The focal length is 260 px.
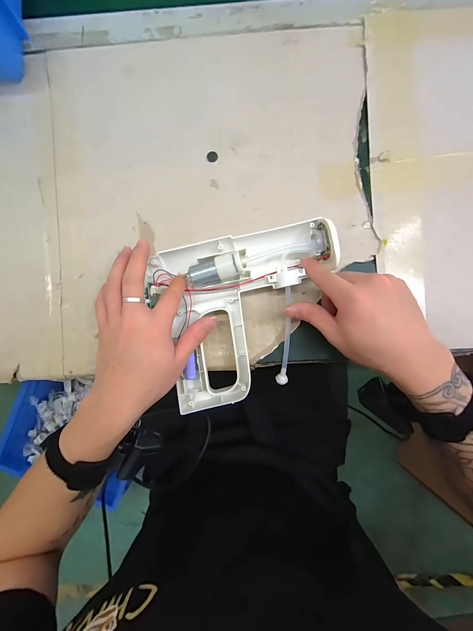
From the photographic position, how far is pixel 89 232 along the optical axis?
32.7cm

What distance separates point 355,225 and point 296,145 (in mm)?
123

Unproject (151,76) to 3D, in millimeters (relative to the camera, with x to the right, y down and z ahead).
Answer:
(-106, -297, 327)

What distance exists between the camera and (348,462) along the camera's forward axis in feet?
3.830

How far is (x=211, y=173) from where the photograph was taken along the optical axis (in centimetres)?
32.3

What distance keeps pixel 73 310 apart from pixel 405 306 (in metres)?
0.365

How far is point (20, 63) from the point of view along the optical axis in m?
0.324

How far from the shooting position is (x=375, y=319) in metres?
0.223

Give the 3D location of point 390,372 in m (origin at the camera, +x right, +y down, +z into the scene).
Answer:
(0.136, 0.050, 0.232)

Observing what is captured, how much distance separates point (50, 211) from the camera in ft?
1.078

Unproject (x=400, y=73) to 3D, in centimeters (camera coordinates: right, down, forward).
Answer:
(19.8, -29.2, 31.6)

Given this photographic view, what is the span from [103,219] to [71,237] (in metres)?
0.047

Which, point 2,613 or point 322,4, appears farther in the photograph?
point 322,4

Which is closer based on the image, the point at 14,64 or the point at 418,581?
the point at 14,64

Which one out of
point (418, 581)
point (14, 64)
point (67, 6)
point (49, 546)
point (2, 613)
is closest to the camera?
point (2, 613)

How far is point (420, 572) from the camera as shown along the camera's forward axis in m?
1.031

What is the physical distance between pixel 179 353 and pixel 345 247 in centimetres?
23.2

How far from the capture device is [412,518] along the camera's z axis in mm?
1054

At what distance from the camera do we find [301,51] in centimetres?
32.5

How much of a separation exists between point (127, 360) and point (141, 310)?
1.91 inches

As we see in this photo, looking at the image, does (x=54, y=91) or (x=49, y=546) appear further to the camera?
(x=54, y=91)

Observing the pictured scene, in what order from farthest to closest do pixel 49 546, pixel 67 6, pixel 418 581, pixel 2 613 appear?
1. pixel 418 581
2. pixel 67 6
3. pixel 49 546
4. pixel 2 613

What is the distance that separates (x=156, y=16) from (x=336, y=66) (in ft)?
0.767
